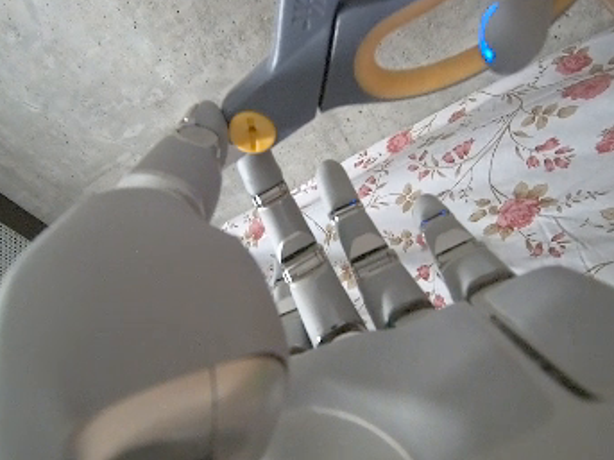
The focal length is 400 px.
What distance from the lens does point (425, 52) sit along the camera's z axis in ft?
2.783

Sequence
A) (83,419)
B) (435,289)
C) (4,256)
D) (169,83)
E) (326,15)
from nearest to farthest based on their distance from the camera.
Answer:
(83,419), (326,15), (435,289), (169,83), (4,256)

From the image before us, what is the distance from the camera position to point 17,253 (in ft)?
3.962

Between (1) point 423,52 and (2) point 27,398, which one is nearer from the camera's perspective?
(2) point 27,398

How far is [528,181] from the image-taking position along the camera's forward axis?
2.031ft

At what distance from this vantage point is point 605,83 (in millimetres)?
621

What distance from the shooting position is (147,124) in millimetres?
1002

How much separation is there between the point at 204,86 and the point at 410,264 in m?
0.609

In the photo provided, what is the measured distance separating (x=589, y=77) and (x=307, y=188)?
0.561 meters

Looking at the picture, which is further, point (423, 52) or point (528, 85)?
point (423, 52)

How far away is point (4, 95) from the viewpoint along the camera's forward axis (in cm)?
96.6

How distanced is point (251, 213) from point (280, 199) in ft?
2.934

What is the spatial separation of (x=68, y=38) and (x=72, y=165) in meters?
0.373

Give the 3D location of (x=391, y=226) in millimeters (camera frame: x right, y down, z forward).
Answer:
(149, -5, 726)

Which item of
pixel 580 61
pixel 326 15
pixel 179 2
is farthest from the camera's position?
pixel 179 2

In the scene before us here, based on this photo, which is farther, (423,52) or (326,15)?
(423,52)

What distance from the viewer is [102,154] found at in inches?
42.66

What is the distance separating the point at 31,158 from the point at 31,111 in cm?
16.3

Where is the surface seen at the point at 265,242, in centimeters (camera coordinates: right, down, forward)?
(-9.8, 2.7, 91.5)

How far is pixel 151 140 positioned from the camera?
103.8cm

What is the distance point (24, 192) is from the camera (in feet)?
3.940

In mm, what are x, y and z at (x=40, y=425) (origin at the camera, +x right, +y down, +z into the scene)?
(-28, 19, 41)

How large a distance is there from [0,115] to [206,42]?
2.026 feet
